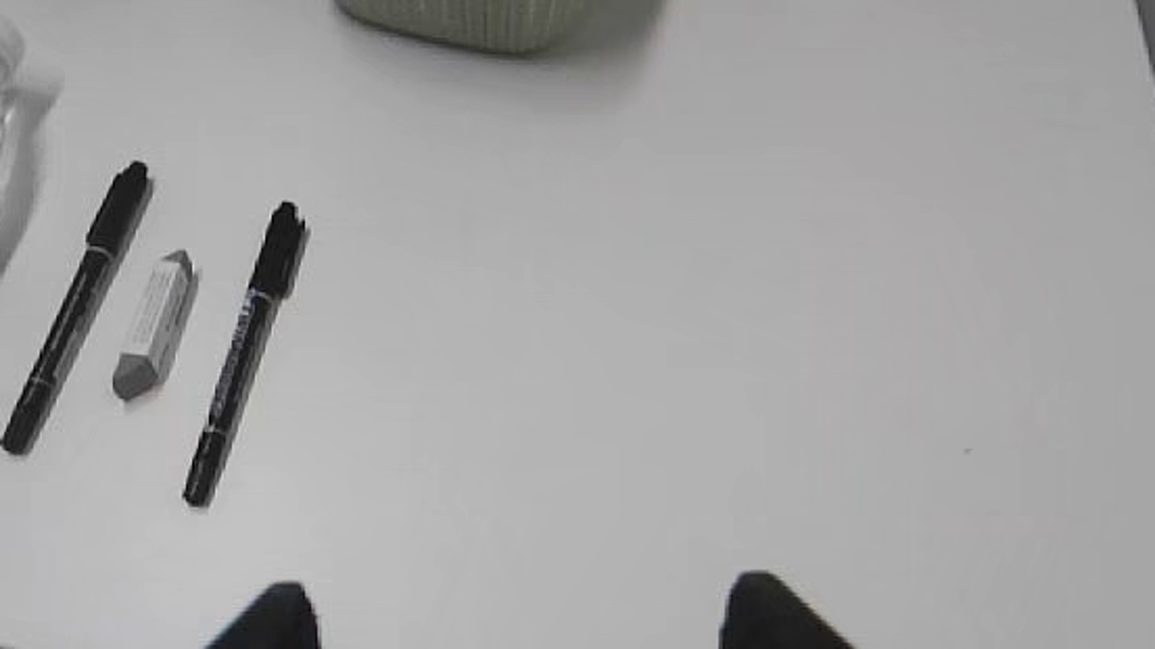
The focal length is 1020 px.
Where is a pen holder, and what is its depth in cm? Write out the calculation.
Location: (512, 17)
Opposite edges: (358, 17), (579, 17)
Size in the image = 579 - 358 = 221 px
Real size ≈ 10.4 cm
Depth = focal length * real size / size in the image = 1020 * 10.4 / 221 = 48.0 cm
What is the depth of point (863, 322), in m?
0.43
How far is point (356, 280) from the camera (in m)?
0.42
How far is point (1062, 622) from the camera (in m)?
0.37
